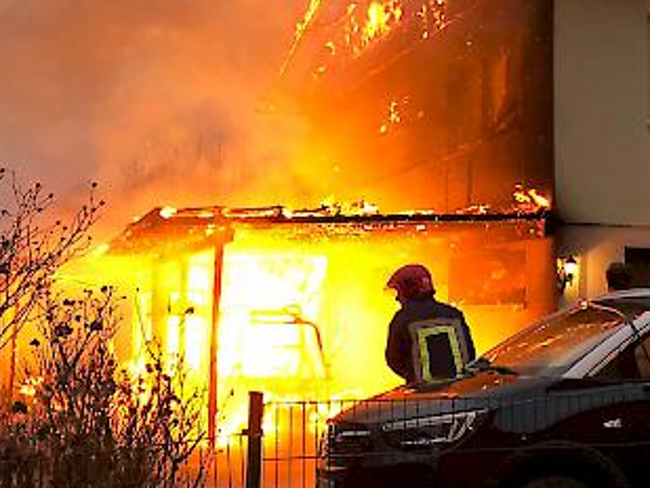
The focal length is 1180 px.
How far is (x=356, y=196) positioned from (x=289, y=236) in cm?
533

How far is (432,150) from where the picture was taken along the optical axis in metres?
15.4

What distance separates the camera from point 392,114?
16915mm

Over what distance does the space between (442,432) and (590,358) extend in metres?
0.98

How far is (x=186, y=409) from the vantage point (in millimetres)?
5091

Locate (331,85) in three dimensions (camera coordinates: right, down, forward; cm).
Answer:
(11, -266, 1959)

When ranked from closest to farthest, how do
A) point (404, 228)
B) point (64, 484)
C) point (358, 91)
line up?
point (64, 484), point (404, 228), point (358, 91)

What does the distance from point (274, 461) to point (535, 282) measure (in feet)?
25.7

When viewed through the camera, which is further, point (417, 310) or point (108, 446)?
point (417, 310)

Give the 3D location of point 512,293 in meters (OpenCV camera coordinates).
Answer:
(2.08, 0.55, 13.00)

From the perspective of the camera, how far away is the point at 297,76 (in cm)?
2061

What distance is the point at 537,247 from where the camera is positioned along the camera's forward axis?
12.5m

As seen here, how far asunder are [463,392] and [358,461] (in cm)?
69

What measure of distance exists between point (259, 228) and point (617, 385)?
6.38m

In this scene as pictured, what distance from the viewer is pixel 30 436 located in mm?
4742

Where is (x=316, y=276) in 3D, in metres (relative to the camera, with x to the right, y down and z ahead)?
(-0.10, 0.41, 15.01)

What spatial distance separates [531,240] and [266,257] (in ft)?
12.1

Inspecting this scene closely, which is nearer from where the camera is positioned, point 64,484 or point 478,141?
point 64,484

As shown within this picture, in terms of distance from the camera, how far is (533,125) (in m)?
12.7

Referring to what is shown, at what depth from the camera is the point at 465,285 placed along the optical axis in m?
13.8

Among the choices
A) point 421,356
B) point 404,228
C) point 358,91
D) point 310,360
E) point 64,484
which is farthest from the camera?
point 358,91

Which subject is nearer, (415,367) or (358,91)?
(415,367)

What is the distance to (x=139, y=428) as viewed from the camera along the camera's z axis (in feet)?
15.7
